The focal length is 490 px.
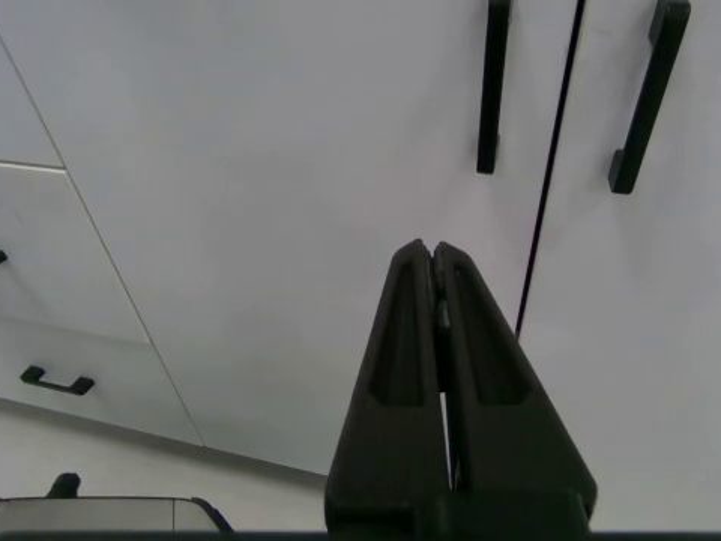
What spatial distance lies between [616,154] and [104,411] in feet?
2.435

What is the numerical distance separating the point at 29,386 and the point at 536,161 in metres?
0.792

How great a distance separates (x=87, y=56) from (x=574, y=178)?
12.88 inches

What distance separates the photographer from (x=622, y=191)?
0.792 ft

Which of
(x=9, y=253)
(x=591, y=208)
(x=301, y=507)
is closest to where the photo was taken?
(x=591, y=208)

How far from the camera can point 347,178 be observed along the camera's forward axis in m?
0.331

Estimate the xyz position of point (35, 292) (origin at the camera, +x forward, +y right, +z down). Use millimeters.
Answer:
(570, -360, 25)

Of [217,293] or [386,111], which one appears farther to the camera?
[217,293]

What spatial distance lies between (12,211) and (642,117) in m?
0.530

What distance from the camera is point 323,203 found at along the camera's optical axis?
354mm

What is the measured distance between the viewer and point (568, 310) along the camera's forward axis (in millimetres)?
326

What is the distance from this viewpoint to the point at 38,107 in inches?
15.33

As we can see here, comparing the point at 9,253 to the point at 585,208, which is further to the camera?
the point at 9,253

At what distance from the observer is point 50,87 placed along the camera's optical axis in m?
0.373

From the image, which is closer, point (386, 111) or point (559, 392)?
point (386, 111)

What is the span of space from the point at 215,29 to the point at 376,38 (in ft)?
0.341

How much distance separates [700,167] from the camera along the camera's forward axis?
23.8cm

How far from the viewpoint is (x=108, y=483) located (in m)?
0.782

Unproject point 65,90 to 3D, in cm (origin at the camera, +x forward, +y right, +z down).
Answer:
(37.0, -21.3, -13.0)

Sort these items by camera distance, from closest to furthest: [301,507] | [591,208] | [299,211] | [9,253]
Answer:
1. [591,208]
2. [299,211]
3. [9,253]
4. [301,507]

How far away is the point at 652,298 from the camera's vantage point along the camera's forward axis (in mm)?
298

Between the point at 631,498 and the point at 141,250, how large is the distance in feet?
1.664

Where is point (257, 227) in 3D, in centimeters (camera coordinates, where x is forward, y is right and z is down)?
(39.3, -8.0, -3.3)
